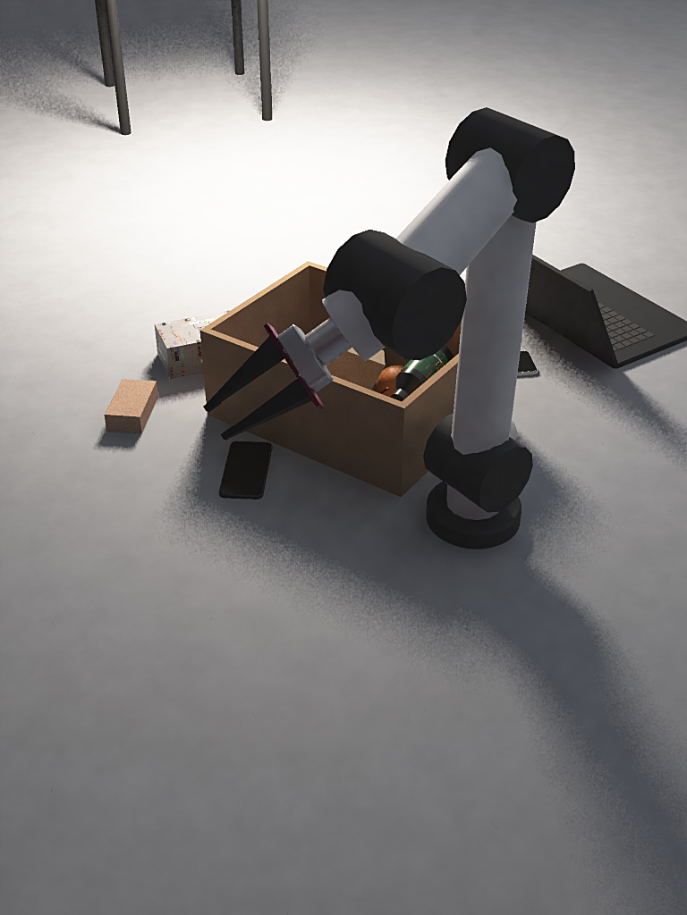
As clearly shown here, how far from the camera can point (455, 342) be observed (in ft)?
6.570

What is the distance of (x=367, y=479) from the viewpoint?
1873mm

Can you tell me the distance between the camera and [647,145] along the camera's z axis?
3004mm

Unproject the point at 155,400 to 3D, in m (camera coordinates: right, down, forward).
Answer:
(-0.331, -0.100, 2.055)

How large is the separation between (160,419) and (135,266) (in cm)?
57.8

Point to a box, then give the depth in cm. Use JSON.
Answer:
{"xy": [131, 406], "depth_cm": 199.1}

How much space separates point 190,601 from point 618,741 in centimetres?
61.2

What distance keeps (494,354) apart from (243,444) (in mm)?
535

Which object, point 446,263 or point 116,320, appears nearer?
point 446,263

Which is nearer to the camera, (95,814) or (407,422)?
(95,814)

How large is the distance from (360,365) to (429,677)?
618mm

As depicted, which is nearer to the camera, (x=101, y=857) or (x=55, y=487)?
(x=101, y=857)

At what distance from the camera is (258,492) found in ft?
6.048

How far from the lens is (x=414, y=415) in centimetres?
178.5

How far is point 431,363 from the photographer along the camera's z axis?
1.954m

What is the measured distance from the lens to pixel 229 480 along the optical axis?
186.9 centimetres

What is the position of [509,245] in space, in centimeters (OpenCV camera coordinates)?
(21.1, -27.0, 148.4)

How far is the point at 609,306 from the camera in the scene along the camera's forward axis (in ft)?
7.582
